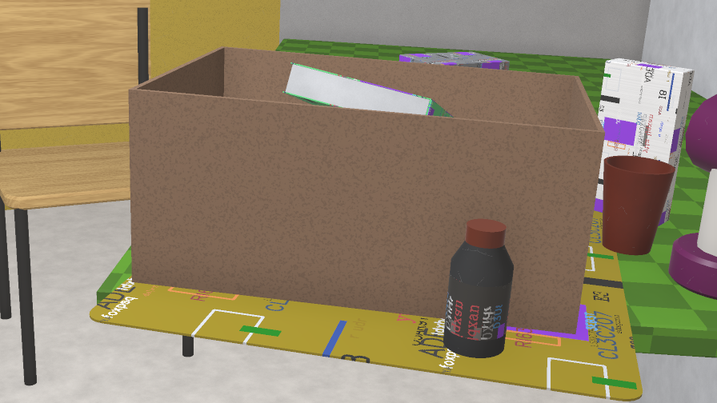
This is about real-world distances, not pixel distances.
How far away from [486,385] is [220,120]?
165.3cm

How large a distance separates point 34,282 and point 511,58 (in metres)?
1.52

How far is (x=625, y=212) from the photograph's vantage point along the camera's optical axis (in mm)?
918

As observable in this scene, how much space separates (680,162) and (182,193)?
2.726ft

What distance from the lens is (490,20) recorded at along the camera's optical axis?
226.4 cm

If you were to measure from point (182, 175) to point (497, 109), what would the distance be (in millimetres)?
362

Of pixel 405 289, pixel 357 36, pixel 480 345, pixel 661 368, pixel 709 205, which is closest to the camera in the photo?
pixel 480 345

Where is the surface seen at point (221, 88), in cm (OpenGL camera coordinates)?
(-14.8, 12.2, -98.6)

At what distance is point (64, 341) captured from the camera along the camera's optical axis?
91.86 inches

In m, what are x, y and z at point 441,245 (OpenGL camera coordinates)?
(0.067, -0.036, -0.742)

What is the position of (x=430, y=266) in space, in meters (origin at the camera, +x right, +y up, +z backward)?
(0.059, -0.053, -0.748)

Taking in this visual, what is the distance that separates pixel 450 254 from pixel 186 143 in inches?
9.21

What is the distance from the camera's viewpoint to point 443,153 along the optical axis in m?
0.72

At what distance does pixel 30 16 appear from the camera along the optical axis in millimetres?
2248

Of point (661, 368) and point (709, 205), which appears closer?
point (709, 205)

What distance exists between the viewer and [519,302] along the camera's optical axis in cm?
74.6

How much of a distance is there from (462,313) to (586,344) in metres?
0.12

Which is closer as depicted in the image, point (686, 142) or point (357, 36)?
point (686, 142)

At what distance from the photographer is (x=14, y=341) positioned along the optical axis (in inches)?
91.39

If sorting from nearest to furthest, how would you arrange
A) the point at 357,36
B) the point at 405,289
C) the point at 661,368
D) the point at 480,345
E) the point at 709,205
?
1. the point at 480,345
2. the point at 405,289
3. the point at 709,205
4. the point at 661,368
5. the point at 357,36

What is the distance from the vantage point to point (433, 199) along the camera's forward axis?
0.73m

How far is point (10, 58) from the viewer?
2.25 meters
